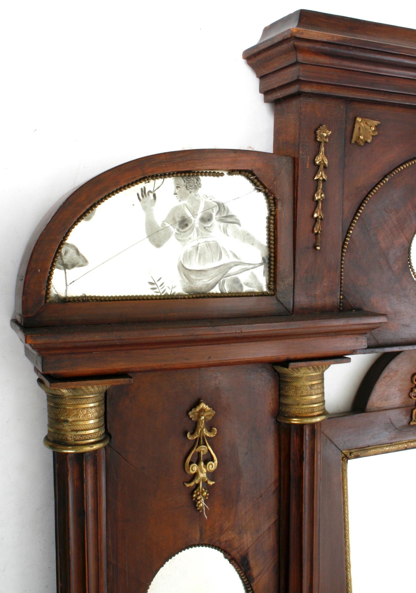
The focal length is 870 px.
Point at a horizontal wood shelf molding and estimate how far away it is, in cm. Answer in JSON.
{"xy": [196, 344], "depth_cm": 105.3}
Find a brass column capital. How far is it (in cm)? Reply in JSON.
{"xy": [75, 418], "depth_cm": 102.3}
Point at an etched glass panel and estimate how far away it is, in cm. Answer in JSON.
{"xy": [170, 241], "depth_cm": 107.4}
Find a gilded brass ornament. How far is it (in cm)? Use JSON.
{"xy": [320, 179], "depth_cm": 113.9}
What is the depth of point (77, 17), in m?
1.06
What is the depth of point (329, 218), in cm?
115.9
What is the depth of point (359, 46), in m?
1.10
